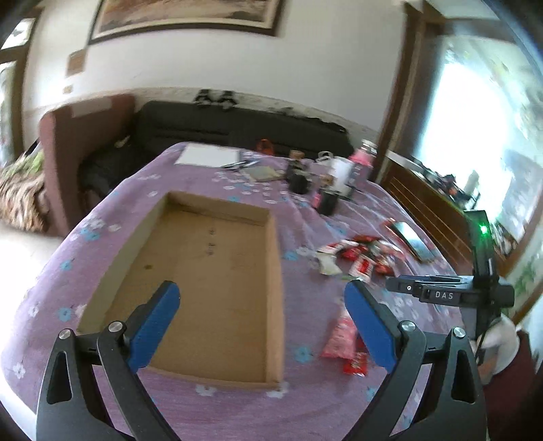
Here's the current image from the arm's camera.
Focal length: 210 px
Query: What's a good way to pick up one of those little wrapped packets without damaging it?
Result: Grip it gently across its middle and lift it straight up, so the wrapper doesn't get crushed or torn.
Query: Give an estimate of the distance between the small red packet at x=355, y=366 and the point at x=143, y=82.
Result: 85.4 inches
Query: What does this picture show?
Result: It shows an empty brown tray and a group of small colourful packets on a purple flowered tablecloth in a room with dark seating and a bright window.
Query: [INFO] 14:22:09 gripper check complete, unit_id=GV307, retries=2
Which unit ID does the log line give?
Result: The log line gives the unit ID as GV307.
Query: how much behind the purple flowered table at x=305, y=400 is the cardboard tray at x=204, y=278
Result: 4.4 inches
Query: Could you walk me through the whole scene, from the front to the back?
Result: In front, a table with a purple flowered cover holds an empty brown tray on the left and a scatter of small, mostly red and pink packets on the right, with blue gripper fingers at the bottom edge. Farther back on the table are some papers, dark containers and a few other items. Behind it is dark seating against a pale wall with a framed picture, and there is a bright window on the right.
